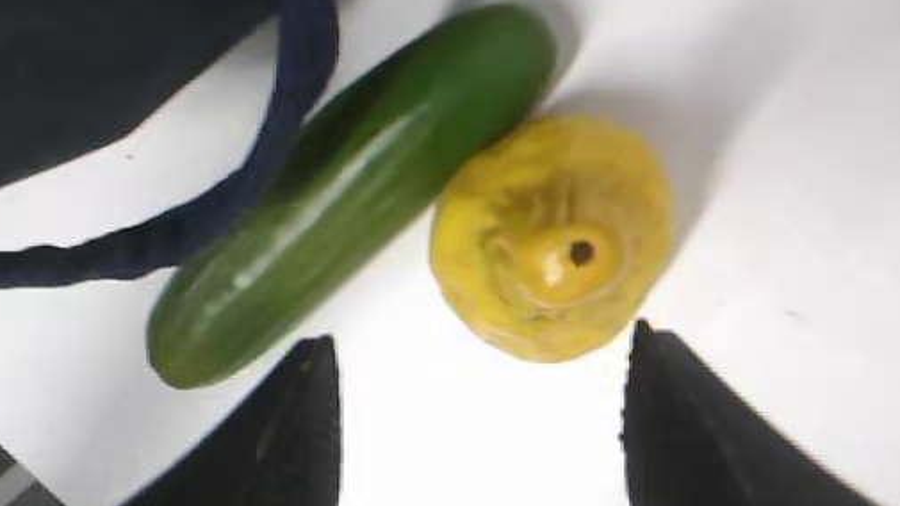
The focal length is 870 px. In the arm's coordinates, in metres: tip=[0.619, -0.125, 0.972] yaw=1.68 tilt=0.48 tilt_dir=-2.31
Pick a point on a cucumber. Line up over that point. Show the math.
Cucumber: at (384, 146)
Where the gripper would land: (601, 281)
Error right in the picture ≈ -0.071 m
Error up in the picture ≈ 0.032 m
Picture right, in the arm's axes = (cos(yaw), sin(yaw)) = (cos(1.68), sin(1.68)) = (-0.109, 0.994)
Picture up, in the arm's axes = (-sin(yaw), cos(yaw)) = (-0.994, -0.109)
Move = error right × picture right + error up × picture up = -0.071 × (-0.109, 0.994) + 0.032 × (-0.994, -0.109) = (-0.024, -0.074) m
New position = tip + move = (0.619, -0.125) + (-0.024, -0.074) = (0.595, -0.199) m
Distance to move = √((-0.024)² + (-0.074)²) = 0.078 m
Lined up before the move (within 0.02 m)? 0.078 ≥ 0.02, so no
